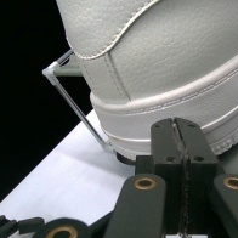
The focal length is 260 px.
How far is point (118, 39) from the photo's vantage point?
3.85 inches

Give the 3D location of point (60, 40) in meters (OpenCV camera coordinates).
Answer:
(-0.267, -0.362, 1.269)

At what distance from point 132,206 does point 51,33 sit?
1284mm

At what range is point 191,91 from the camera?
10.5cm

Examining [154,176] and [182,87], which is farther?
[182,87]

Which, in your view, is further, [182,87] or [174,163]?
[182,87]

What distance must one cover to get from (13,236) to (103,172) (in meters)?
0.186

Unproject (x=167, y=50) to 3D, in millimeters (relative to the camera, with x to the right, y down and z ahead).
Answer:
(18, -25, 96)

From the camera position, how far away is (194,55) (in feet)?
0.316

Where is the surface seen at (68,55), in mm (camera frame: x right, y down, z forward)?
(-79, -103, 440)

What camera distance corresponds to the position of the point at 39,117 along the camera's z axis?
1.273m

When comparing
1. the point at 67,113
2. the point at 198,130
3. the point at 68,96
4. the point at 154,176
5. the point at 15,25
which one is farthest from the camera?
the point at 67,113

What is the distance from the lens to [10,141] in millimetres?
1217

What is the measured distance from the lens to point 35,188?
55.7cm

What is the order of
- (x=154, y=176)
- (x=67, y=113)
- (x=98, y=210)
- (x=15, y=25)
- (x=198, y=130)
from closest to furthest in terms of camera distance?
1. (x=154, y=176)
2. (x=198, y=130)
3. (x=98, y=210)
4. (x=15, y=25)
5. (x=67, y=113)

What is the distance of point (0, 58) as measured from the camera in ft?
3.730

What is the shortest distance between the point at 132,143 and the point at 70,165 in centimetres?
41.8

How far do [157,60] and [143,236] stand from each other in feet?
0.218

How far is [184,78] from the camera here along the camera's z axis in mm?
104

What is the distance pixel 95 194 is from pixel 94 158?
0.093m

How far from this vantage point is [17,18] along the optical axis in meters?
1.143

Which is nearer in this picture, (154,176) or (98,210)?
(154,176)

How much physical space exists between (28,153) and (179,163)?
4.190ft
